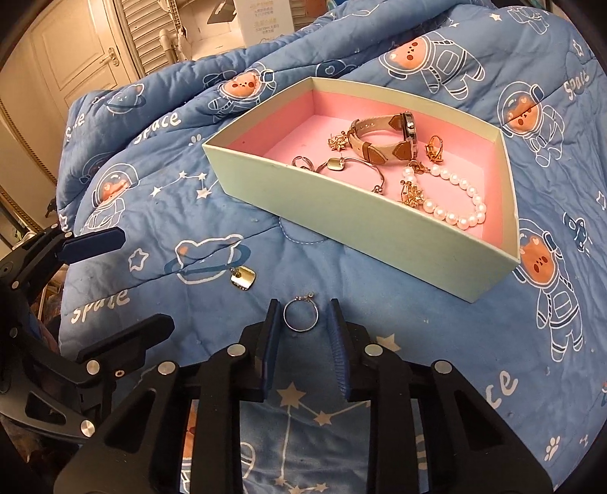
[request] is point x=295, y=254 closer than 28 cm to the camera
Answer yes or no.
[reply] Yes
